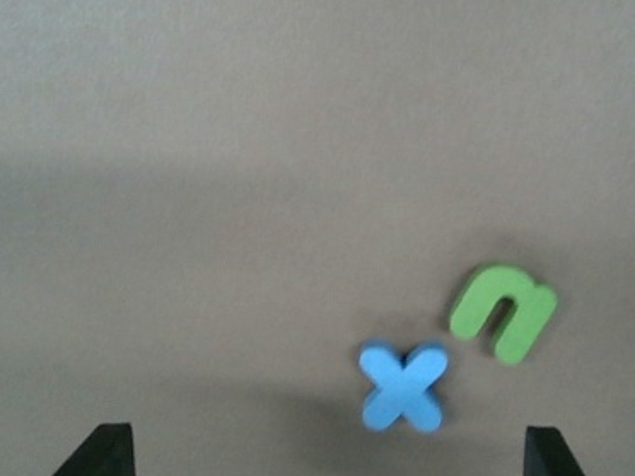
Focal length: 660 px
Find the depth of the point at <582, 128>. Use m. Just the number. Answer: 0.174
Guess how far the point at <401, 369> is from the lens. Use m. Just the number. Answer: 0.182
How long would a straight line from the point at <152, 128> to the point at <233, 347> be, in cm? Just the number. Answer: 6.7
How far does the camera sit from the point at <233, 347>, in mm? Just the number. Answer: 197
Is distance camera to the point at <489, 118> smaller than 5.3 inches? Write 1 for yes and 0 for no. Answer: 0
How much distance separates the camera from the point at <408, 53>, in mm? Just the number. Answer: 176
